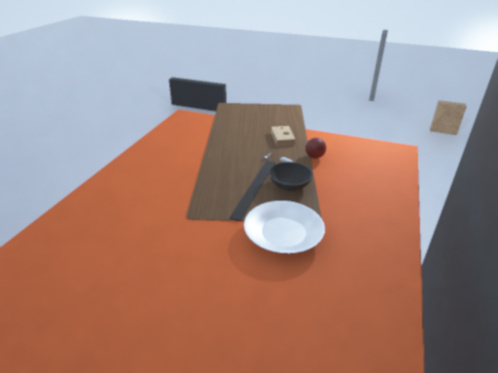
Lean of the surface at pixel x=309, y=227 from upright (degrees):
63
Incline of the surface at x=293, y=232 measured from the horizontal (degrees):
0
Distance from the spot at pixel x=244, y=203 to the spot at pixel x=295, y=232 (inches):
6
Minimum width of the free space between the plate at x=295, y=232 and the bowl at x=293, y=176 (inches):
2
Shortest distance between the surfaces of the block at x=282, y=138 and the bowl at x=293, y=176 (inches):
6
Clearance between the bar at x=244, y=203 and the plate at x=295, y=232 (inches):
1
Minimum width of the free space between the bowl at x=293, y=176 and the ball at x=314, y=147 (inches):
3
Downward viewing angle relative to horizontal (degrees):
34
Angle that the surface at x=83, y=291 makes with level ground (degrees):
0
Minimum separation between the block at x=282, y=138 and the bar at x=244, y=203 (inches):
4
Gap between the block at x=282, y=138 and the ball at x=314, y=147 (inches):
2
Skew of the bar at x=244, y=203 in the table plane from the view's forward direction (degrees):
20
